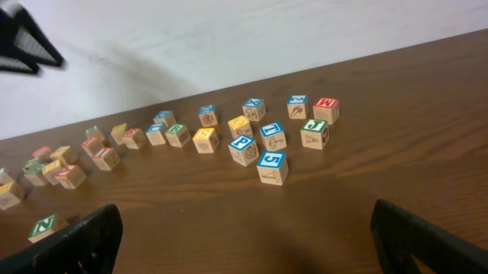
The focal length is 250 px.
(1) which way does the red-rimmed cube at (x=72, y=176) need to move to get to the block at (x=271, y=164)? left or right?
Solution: right
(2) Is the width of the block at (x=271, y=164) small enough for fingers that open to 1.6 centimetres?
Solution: no
